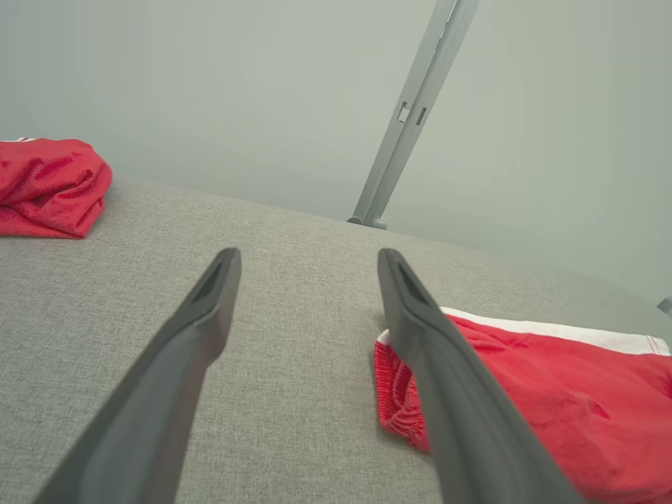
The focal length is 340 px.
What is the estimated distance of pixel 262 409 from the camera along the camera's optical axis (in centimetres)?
20.6

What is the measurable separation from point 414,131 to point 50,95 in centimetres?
64.9

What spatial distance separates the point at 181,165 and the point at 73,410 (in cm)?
53.8

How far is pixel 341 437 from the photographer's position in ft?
0.701

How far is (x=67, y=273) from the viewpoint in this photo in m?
0.225

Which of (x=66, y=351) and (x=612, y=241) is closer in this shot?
(x=66, y=351)

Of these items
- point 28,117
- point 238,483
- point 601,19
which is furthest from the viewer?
point 601,19

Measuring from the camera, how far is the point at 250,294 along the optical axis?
27.5 cm

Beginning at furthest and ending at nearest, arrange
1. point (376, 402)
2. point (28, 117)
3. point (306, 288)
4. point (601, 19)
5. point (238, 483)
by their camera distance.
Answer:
point (601, 19) → point (28, 117) → point (306, 288) → point (376, 402) → point (238, 483)

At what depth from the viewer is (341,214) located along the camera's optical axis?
28.99 inches

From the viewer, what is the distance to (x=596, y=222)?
871mm

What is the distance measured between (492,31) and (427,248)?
0.418 m

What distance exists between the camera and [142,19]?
0.477 m

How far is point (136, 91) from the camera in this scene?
20.95 inches

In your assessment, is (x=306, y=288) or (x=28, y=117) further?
(x=28, y=117)

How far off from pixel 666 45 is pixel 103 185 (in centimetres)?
94.9

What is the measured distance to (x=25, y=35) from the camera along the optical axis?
45.4 cm

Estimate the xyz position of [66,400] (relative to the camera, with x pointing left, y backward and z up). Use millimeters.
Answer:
(145, -168, -80)

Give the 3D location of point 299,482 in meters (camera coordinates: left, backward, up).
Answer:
(0.020, -0.185, -0.125)

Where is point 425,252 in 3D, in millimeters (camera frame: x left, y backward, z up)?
(-117, -466, 0)

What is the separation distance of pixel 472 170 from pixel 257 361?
654 millimetres

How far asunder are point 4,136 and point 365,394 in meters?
0.739

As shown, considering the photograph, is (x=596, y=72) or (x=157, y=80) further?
(x=596, y=72)
